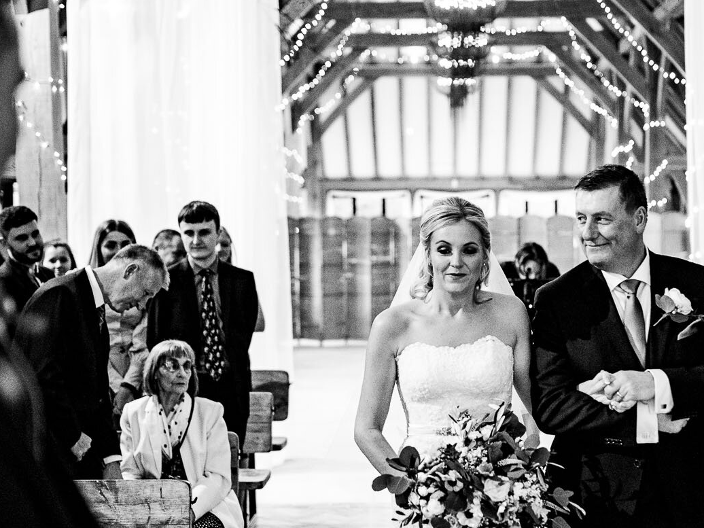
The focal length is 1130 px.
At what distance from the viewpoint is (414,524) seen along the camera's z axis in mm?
3134

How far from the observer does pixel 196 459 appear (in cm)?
455

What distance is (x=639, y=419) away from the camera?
2930 millimetres

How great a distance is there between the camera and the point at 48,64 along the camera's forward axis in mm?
9092

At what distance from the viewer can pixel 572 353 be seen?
3.12 m

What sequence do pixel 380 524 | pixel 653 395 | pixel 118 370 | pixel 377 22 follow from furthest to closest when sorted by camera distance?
pixel 377 22 → pixel 380 524 → pixel 118 370 → pixel 653 395

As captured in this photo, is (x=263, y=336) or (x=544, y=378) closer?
(x=544, y=378)

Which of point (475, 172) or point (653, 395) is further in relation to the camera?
point (475, 172)

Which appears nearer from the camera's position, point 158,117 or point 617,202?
point 617,202

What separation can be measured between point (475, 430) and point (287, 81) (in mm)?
17042

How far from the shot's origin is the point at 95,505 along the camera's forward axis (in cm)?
373

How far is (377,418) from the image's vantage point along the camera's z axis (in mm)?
3448

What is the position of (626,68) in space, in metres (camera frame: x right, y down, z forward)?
(5.10, -3.62, 20.81)

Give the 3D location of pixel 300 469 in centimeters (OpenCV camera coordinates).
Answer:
(-41, 166, 902)

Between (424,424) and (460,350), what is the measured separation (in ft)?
0.84

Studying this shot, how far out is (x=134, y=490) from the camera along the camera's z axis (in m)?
3.71

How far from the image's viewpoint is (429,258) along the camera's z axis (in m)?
3.46

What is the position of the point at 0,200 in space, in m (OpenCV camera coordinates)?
(-5.00, -0.89, 16.48)

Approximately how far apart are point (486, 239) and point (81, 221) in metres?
4.20

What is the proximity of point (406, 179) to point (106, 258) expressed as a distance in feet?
79.4

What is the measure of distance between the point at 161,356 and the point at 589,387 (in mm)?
2170

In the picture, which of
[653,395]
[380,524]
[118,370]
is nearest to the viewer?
[653,395]

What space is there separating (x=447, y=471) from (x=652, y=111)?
17986 mm
